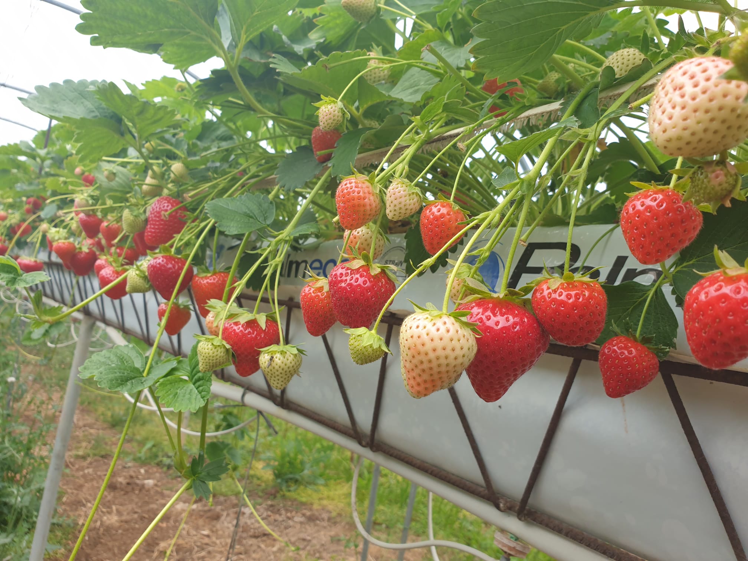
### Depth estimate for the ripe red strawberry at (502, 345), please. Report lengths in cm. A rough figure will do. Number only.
23

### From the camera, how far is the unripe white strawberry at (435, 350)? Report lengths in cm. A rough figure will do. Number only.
22

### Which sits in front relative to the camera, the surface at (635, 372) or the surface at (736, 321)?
surface at (736, 321)

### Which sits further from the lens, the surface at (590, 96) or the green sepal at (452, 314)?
surface at (590, 96)

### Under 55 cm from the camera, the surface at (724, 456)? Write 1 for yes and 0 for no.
1

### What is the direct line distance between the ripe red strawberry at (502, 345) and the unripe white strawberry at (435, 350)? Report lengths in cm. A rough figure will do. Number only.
3

